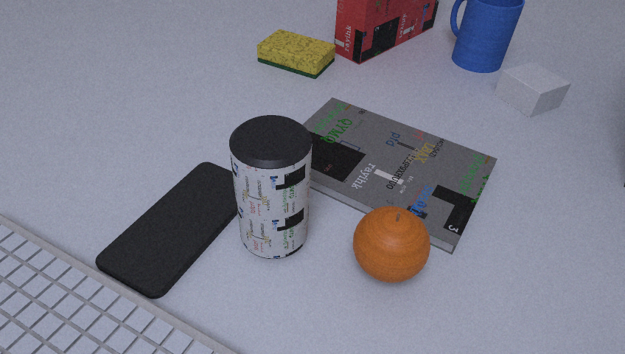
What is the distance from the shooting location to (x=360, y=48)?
0.654 metres

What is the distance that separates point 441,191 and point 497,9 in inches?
12.43

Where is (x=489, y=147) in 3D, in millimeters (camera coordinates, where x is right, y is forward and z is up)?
(222, 533, 36)

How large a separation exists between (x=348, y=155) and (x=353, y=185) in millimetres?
49

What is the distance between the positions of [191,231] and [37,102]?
331 millimetres

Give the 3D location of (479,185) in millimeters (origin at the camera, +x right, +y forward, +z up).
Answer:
(181, 463, -9)

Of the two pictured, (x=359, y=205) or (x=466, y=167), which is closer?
(x=359, y=205)

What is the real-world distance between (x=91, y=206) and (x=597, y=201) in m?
0.544

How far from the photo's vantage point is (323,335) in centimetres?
34.8

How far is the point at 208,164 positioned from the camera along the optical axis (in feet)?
1.570

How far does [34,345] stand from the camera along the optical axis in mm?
316

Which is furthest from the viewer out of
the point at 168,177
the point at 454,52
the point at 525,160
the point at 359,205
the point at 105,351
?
the point at 454,52

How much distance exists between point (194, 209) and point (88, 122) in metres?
0.223

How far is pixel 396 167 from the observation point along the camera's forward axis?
47.9 centimetres

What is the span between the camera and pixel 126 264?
380 millimetres

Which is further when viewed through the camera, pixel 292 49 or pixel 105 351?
pixel 292 49

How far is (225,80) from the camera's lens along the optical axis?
624mm

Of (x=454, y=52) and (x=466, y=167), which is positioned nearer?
(x=466, y=167)

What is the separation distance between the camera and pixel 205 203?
0.436 m

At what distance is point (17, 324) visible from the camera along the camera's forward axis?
330mm

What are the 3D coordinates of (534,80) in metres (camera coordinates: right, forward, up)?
(0.302, 0.578, 0.131)

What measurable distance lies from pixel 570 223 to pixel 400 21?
40.9cm

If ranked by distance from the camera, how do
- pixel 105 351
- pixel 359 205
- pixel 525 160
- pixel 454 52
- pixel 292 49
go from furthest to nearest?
pixel 454 52, pixel 292 49, pixel 525 160, pixel 359 205, pixel 105 351
